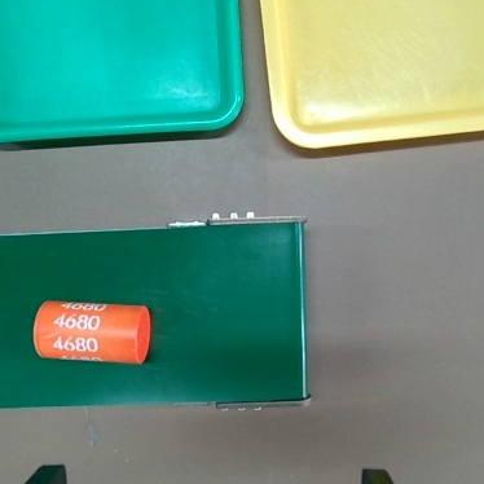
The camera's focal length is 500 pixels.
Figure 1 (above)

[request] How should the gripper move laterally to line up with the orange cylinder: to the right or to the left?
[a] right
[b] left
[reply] b
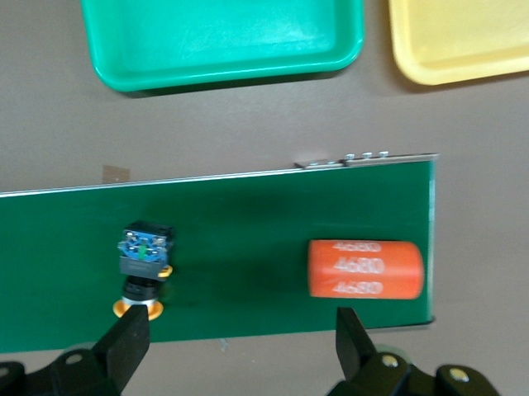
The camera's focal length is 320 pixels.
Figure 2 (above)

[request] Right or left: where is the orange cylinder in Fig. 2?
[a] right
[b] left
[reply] a
